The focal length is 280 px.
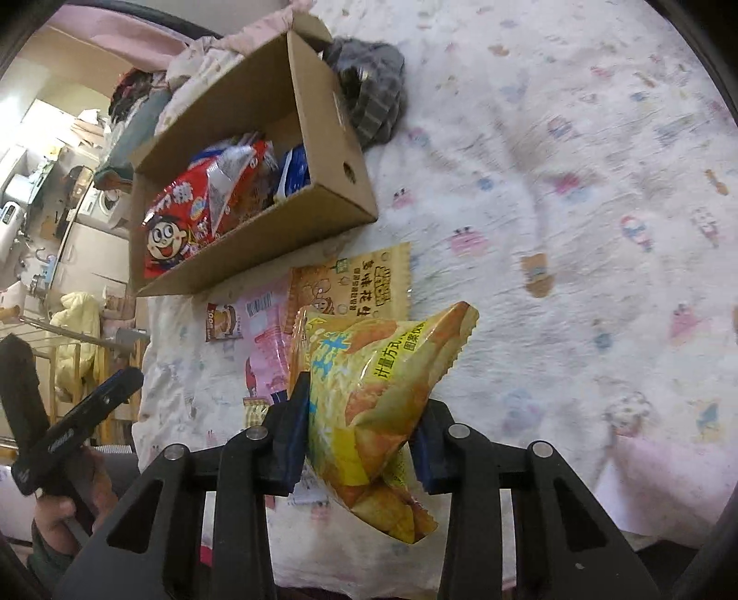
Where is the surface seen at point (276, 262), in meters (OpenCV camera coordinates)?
(-0.078, -0.043, 0.263)

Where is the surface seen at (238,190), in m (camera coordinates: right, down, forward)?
(-0.097, -0.095, 0.203)

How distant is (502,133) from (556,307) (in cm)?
14.3

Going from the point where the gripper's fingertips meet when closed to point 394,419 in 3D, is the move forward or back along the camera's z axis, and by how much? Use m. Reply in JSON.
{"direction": "back", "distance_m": 0.046}

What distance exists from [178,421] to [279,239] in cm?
28.3

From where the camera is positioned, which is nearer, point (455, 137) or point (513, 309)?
point (513, 309)

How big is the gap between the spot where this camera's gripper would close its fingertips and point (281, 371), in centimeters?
11.6

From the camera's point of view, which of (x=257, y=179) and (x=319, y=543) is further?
(x=257, y=179)

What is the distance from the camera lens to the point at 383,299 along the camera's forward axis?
0.19 meters

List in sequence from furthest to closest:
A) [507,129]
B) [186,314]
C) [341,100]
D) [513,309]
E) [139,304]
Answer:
1. [139,304]
2. [186,314]
3. [341,100]
4. [507,129]
5. [513,309]

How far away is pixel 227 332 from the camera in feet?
0.86

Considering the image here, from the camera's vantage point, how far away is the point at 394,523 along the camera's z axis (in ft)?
0.26

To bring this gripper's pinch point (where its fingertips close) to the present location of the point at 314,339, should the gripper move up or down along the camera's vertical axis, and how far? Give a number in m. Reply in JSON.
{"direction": "up", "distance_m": 0.023}

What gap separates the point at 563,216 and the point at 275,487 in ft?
0.66

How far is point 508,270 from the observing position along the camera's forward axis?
0.503ft

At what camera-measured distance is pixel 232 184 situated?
0.20m

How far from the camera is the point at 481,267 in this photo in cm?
16.3

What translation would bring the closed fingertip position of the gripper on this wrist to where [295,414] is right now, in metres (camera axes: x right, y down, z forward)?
(-0.022, 0.000, -0.039)

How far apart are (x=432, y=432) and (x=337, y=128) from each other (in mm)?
217

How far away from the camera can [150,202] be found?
29.2cm

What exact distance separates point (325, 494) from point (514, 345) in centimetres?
15.8

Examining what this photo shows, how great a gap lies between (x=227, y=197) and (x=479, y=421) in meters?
0.24

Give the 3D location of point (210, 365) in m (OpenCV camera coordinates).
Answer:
(-0.163, 0.064, 0.280)

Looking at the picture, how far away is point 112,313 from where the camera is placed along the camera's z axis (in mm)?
1648

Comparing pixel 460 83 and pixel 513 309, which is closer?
pixel 513 309

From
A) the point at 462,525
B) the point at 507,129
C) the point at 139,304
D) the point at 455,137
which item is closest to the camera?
the point at 462,525

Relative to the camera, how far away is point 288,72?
205 millimetres
